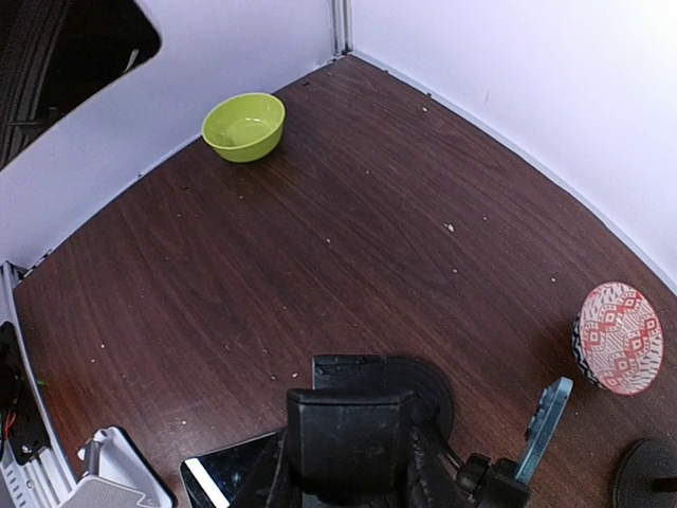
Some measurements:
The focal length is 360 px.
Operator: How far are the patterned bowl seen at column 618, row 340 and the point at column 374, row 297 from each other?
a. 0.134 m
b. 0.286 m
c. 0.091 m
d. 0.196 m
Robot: b
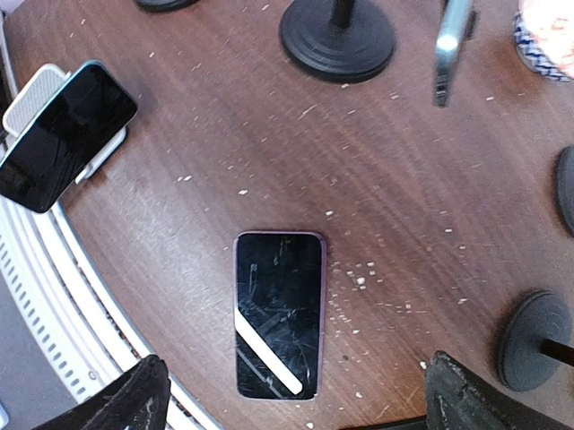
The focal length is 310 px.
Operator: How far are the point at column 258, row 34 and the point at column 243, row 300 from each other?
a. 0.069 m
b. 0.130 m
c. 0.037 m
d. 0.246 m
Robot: d
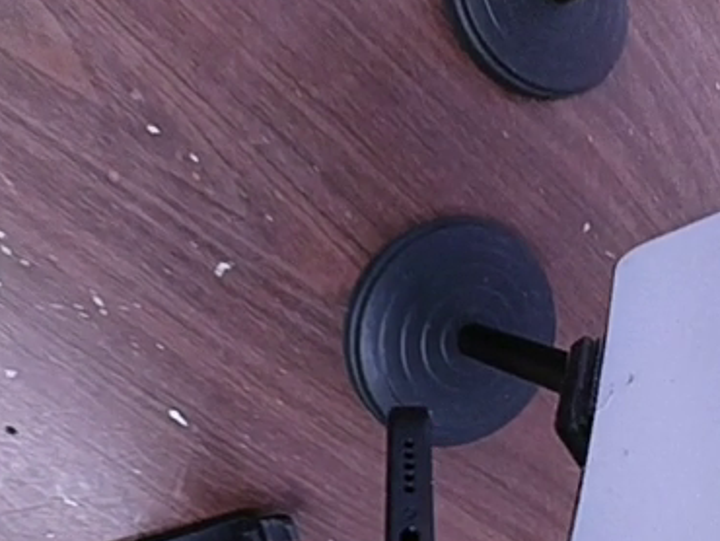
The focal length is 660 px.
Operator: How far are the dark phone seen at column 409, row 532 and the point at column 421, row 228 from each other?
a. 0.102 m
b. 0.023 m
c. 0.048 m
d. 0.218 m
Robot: d
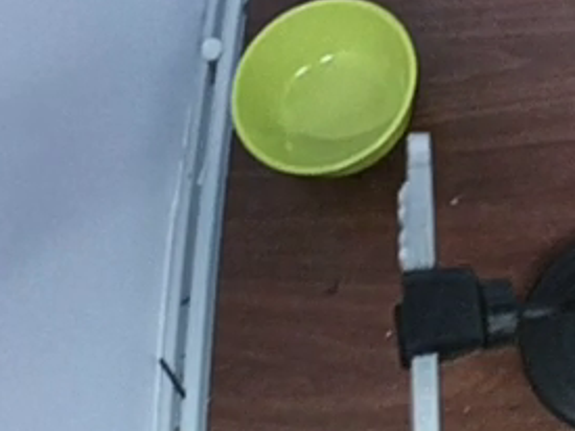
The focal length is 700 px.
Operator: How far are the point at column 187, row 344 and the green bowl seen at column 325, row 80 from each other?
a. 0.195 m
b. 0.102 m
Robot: a
